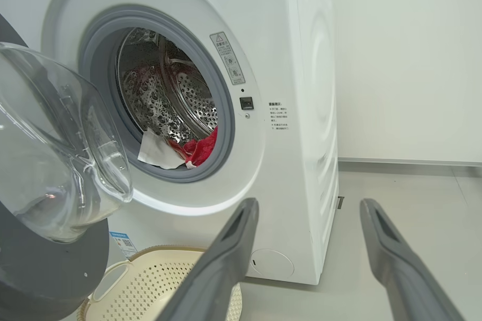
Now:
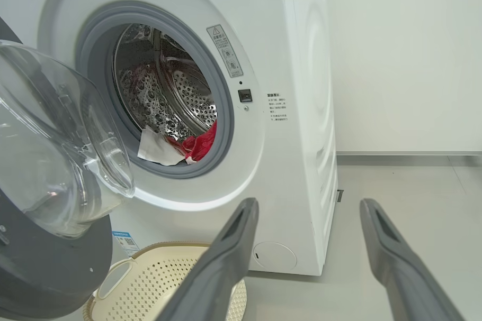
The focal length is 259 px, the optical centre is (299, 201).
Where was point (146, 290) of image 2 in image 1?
[142, 292]
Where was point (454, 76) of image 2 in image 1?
[459, 86]
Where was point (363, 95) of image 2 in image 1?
[367, 102]
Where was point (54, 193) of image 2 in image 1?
[52, 195]
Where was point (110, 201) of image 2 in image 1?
[108, 205]
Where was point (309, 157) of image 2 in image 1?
[310, 165]
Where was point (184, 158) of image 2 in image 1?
[184, 162]
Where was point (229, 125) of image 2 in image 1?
[230, 131]
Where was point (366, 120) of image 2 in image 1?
[369, 127]
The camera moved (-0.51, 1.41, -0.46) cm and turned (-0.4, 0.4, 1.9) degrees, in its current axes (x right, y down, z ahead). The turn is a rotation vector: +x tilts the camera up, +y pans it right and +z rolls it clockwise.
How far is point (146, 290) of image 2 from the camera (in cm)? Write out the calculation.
In image 1: (142, 292)
Lens distortion: small
Without the rotation = (142, 292) rotated by (0.4, -0.4, -1.9) degrees = (143, 296)
Shift in y = 296 - 290 = 6 px, too small to triangulate
Depth ~ 60.2 cm
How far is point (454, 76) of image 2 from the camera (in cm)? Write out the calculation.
In image 1: (459, 86)
Lens distortion: small
Without the rotation = (459, 86) rotated by (0.4, -0.4, -1.9) degrees = (453, 79)
Shift in y = 79 - 76 = 3 px, too small to triangulate
Depth ~ 81.4 cm
